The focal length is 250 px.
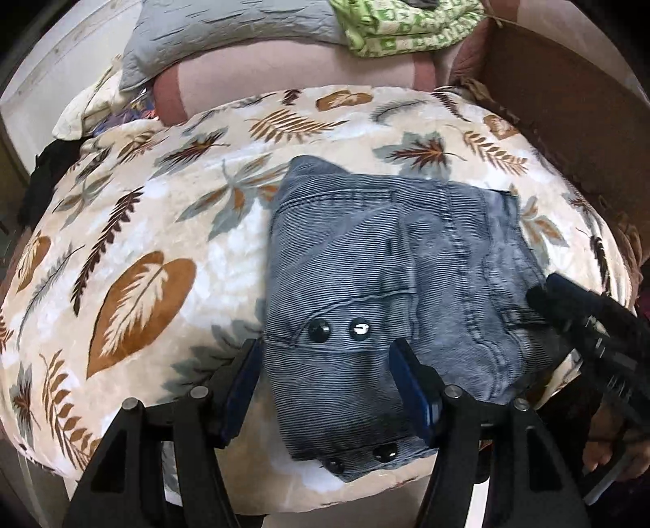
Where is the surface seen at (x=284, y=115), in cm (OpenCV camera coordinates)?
(-7.6, -31.3, 39.8)

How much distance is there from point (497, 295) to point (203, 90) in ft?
2.331

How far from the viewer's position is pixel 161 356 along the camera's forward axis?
0.170 m

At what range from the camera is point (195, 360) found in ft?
0.559

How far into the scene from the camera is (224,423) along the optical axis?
0.063 meters

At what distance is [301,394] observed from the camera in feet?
0.427

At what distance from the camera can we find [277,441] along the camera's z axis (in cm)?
14.6

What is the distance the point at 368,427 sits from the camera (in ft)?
0.349

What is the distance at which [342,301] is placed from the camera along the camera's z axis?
151 millimetres

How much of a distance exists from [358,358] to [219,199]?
24.7cm

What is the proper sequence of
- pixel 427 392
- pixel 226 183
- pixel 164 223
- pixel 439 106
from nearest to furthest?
1. pixel 427 392
2. pixel 164 223
3. pixel 226 183
4. pixel 439 106

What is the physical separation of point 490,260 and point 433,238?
5.7 centimetres

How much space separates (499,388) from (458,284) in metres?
0.073

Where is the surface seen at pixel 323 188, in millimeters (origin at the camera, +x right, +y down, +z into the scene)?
(0, -69, 181)

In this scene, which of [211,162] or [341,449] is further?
[211,162]

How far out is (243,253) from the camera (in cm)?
22.9

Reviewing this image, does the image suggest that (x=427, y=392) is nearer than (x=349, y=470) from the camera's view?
Yes
